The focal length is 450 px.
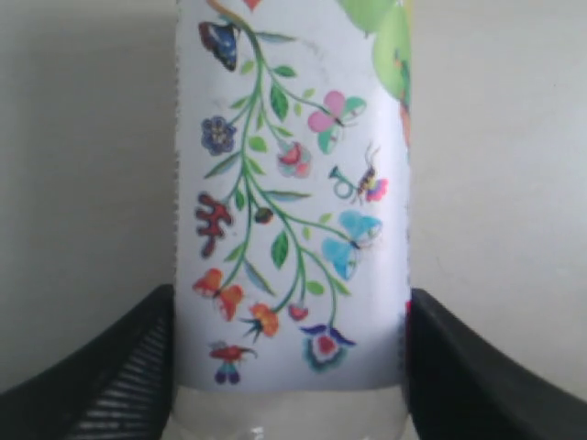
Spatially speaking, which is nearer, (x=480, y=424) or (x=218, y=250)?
(x=480, y=424)

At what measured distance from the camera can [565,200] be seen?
18.2cm

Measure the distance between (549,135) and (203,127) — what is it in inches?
5.83

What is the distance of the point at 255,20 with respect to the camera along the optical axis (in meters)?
0.098

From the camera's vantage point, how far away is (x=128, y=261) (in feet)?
0.506

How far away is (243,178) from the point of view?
0.099m

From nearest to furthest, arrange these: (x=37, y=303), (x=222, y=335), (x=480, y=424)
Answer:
(x=480, y=424) → (x=222, y=335) → (x=37, y=303)

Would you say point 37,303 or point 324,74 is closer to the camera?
point 324,74

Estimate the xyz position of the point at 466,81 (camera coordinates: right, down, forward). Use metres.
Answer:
(0.068, -0.046, 0.178)

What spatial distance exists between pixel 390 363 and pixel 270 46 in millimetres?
77

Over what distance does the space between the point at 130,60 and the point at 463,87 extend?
12.5 cm

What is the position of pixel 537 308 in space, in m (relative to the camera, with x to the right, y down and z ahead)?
(0.095, 0.042, 0.177)

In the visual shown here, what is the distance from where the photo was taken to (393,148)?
106 millimetres

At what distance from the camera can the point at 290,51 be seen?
10.0cm

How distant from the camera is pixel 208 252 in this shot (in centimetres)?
9.9

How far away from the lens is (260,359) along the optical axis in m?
0.099

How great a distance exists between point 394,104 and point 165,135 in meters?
0.087

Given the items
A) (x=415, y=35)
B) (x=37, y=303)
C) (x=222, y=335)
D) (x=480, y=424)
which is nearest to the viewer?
(x=480, y=424)

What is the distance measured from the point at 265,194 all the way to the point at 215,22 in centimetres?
3.9

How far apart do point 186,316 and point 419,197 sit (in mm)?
104

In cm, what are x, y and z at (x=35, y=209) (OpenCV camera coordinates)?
(-8.5, 0.3, 15.1)

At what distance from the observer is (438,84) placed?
17.6cm

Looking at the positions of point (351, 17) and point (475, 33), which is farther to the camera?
point (475, 33)
